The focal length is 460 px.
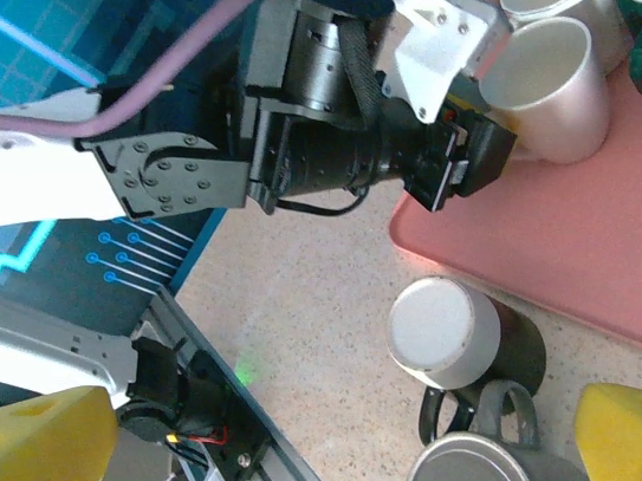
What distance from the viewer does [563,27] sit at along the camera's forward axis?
1.078 ft

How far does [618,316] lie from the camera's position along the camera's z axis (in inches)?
12.43

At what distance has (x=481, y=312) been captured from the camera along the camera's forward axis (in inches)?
11.44

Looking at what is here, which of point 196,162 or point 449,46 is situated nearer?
point 196,162

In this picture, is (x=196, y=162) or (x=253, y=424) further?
(x=253, y=424)

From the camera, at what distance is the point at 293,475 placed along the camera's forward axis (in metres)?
0.451

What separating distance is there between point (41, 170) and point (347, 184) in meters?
0.168

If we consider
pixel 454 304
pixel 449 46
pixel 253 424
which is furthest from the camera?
pixel 253 424

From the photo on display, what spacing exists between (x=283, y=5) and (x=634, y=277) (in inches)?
11.65

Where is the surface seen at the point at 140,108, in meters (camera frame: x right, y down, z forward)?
(-0.086, -0.063, 0.222)

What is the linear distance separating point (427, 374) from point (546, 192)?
20.6cm

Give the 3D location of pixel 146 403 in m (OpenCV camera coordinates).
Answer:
(-0.168, 0.157, 0.449)

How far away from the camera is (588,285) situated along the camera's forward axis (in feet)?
1.110

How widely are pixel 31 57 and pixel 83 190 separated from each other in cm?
48.4

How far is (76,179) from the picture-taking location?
0.245m

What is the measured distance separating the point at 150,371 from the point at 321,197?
0.290 metres

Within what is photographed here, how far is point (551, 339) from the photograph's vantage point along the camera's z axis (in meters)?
0.343

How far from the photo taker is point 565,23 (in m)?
0.326

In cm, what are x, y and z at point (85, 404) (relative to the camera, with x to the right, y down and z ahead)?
(-4.3, 3.0, 8.5)

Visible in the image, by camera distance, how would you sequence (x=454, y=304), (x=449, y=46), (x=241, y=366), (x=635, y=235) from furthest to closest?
(x=241, y=366), (x=635, y=235), (x=454, y=304), (x=449, y=46)

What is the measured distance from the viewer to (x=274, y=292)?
0.590 m

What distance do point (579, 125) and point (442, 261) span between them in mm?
164

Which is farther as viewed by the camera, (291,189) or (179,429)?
(179,429)
